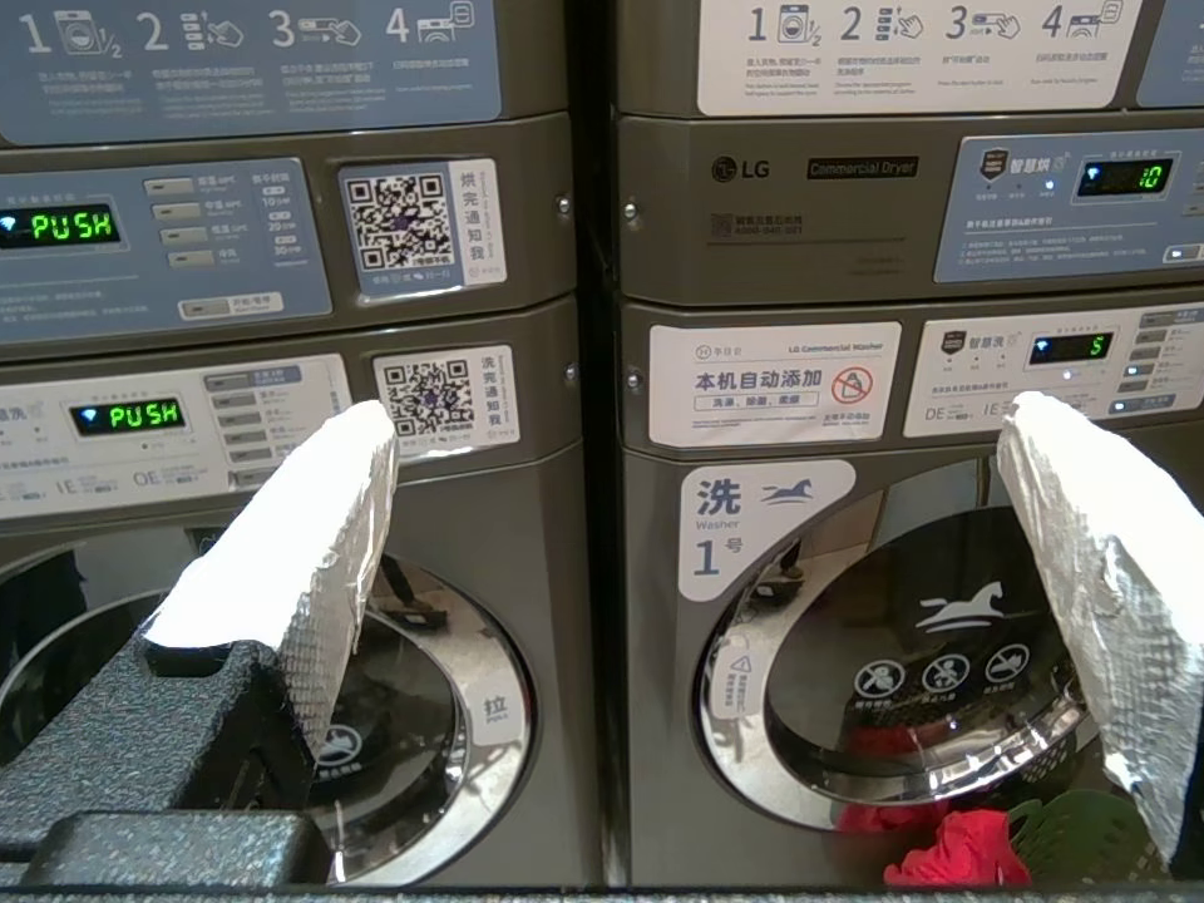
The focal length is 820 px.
right or left: where does the laundry basket at (1079, 835) have to go to get to the QR sticker?
Answer: left
Using the QR sticker as the anchor, say whether the red garment at (973, 857) is right or left of it in the image.
Answer: right
To reach the red garment at (973, 857), which vertical direction in the picture must the QR sticker travel?
Answer: down
Relative to the camera, is the QR sticker closer or farther than the red garment at (973, 857)?
Answer: closer
When the laundry basket at (1079, 835) is moved to the QR sticker, is the motion up or down in the image?
Answer: up
